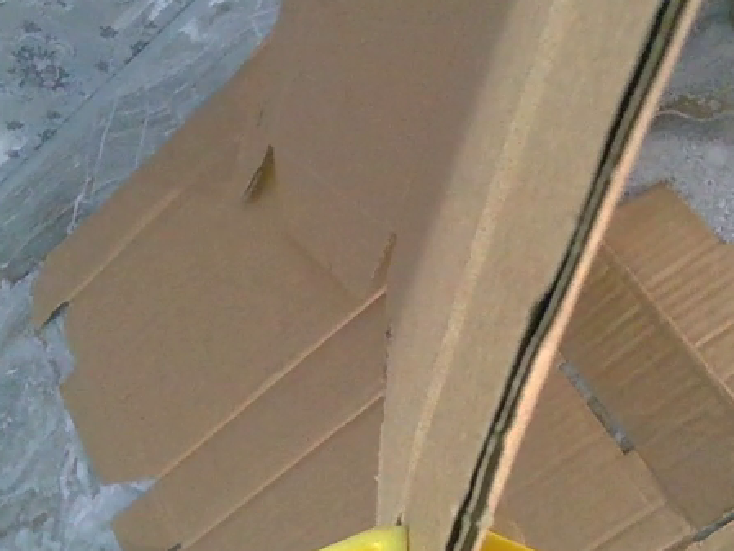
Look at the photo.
What's the distance from my viewpoint to the point at (169, 501)? -> about 0.439 m
How far away from the viewer does the point at (120, 56) sit? -> about 0.552 m
From the camera, how far is the point at (358, 260)? -> about 0.398 m
What's the z-distance of the point at (242, 49) from the camera? -> about 0.489 m
Camera-to-point at (53, 82) range? -> about 0.543 m
Give the depth of the point at (17, 497) relative to the camera. -> about 0.500 m
Depth of the point at (164, 179) from the viewer? -> about 0.496 m
